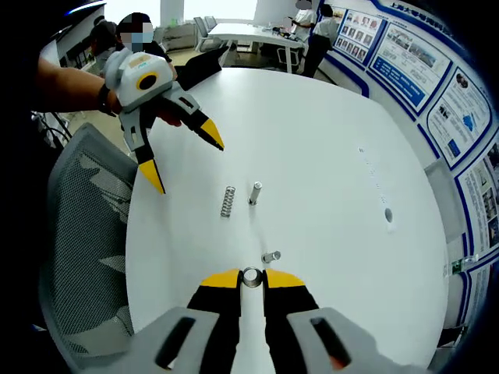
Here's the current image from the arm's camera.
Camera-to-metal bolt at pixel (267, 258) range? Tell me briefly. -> About 221 mm from the camera.
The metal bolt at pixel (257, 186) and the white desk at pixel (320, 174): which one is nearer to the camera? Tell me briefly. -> Looks like the metal bolt.
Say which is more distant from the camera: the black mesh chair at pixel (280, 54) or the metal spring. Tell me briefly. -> The black mesh chair is the farther one.
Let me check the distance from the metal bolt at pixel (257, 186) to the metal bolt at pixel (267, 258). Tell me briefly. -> Close to 104 mm.
